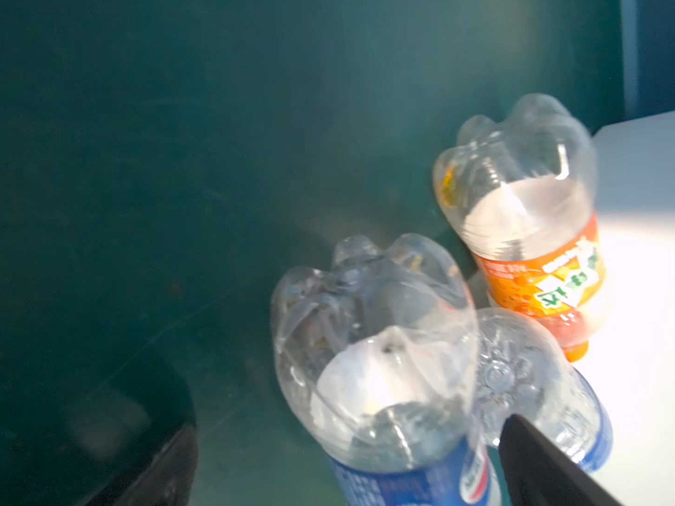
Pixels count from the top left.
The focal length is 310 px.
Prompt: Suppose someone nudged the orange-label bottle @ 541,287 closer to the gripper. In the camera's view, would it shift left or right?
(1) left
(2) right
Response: 1

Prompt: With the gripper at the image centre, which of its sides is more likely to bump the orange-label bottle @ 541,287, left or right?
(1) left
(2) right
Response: 2

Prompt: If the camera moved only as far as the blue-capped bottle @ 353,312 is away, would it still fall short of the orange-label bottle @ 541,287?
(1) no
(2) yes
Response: 2

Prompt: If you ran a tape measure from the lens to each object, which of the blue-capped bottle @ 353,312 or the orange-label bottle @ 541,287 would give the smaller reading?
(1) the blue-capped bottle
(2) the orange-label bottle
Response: 1

